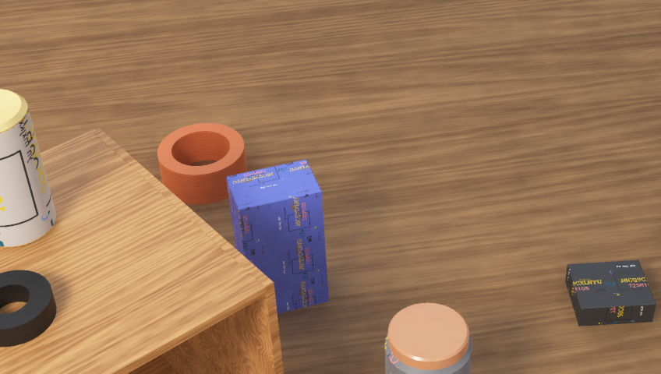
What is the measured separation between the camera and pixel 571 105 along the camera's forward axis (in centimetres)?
152.4

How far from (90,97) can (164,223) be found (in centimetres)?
71.3

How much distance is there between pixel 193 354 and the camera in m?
1.09

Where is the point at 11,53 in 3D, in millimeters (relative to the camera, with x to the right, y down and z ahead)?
(-500, -210, 1704)

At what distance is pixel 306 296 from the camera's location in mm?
1226

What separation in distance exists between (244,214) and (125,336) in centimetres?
31.7

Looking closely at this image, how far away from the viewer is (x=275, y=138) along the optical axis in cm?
149.5

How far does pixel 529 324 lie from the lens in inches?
47.20

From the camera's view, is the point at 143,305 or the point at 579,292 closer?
the point at 143,305

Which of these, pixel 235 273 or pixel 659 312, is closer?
pixel 235 273

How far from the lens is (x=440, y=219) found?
134.5 centimetres

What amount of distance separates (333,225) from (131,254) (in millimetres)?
473

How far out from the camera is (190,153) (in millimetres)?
1448

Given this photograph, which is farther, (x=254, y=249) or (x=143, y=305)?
(x=254, y=249)

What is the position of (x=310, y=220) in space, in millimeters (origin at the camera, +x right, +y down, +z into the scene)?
(-21, 36, 1160)

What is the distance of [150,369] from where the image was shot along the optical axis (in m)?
1.16

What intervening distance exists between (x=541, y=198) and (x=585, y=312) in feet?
0.74

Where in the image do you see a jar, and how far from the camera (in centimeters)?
(428, 341), 98.2 centimeters
